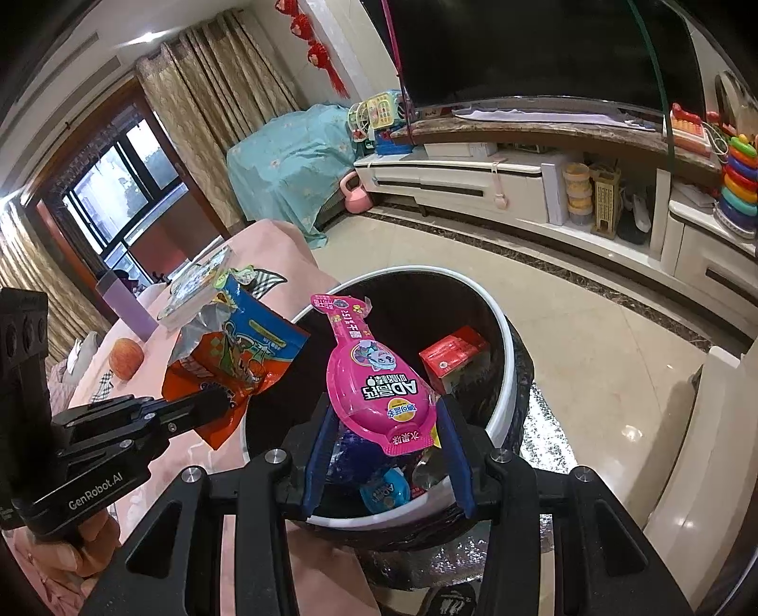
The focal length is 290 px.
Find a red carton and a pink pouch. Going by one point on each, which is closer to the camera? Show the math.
Red carton: at (456, 360), depth ≈ 20.9 cm
Pink pouch: at (377, 396), depth ≈ 10.9 cm
Compare the depths: 10.9 < 20.9
Closer: pink pouch
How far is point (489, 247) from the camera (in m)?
1.030
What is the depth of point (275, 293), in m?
0.368
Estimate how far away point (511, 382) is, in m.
0.132
